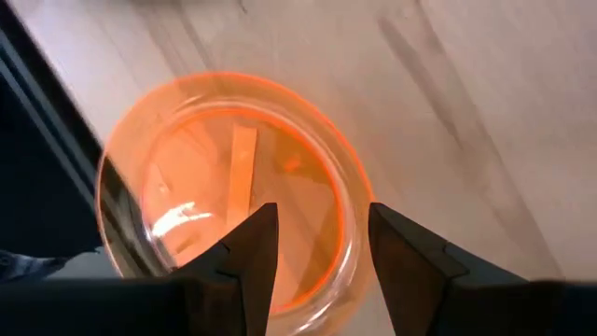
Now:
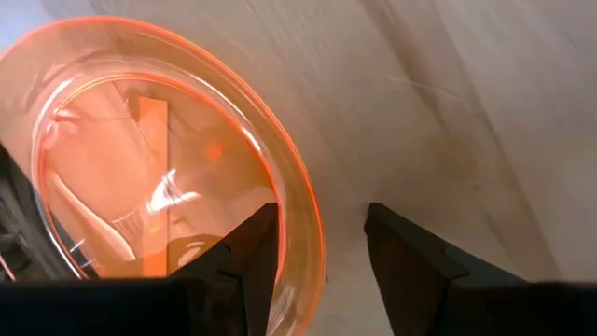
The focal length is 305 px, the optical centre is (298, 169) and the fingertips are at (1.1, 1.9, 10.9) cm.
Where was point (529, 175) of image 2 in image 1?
[521, 177]
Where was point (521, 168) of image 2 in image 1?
[516, 172]
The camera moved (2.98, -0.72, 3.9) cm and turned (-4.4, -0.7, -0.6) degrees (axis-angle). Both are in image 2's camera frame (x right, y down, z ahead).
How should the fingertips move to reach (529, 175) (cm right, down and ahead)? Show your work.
Match in image 1: (521, 177)
Lens distortion: small
Without the rotation = (521, 177) rotated by (4.4, 0.7, 0.6) degrees = (527, 156)
Shift in y = 156 - 175 = -19 px
Pixels from centre = 156 - 169 = -13 px
Depth = (focal length * move down - pixels from centre * move ahead) / shift = (305 * (-0.72) - (-13) * 3.9) / (-19) = (-219.6 - (-50.7)) / (-19) = -168.9 / (-19) = 8.9 cm
Right of the camera = (x - centre x) * depth / focal length = (529 - 298) * 8.9 / 305 = 6.7 cm
Down from the camera = (y - centre y) * depth / focal length = (175 - 169) * 8.9 / 305 = 0.2 cm
From the fingertips = (right, down, depth) - fingertips = (6.7, 0.2, 8.9) - (1.1, 1.9, 10.9) = (5.6, -1.7, -2.0) cm
Is that point where the fingertips would close? no
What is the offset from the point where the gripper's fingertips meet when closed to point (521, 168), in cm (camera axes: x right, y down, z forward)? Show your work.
Match in image 1: (516, 172)
Lens distortion: small
Without the rotation = (516, 172) rotated by (4.4, 0.7, 0.6) degrees = (522, 151)
Shift in y = 151 - 168 = -17 px
Pixels from centre = 151 - 169 = -18 px
Depth = (focal length * move down - pixels from centre * move ahead) / shift = (305 * (-0.72) - (-18) * 3.9) / (-17) = (-219.6 - (-70.2)) / (-17) = -149.4 / (-17) = 8.8 cm
Right of the camera: about 6.6 cm
Down from the camera: about 0.0 cm
From the fingertips = (right, down, depth) - fingertips = (6.6, 0.0, 8.8) - (1.1, 1.9, 10.9) = (5.5, -1.9, -2.1) cm
Is that point where the fingertips would close? no
